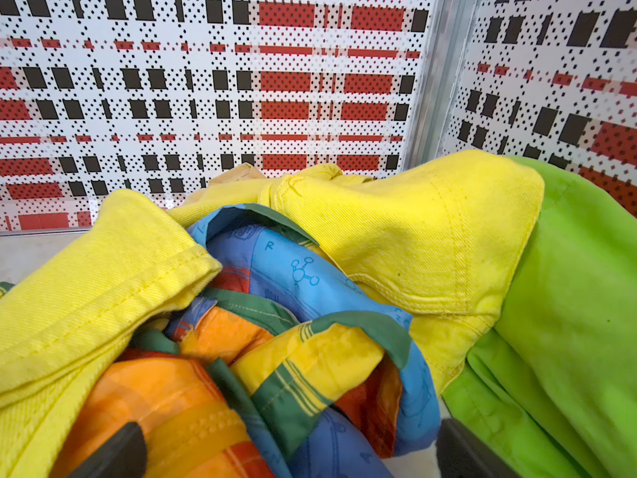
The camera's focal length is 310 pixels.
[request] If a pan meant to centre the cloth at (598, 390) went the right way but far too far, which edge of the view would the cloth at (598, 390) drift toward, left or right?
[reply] left
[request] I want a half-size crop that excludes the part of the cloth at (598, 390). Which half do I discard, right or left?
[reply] right
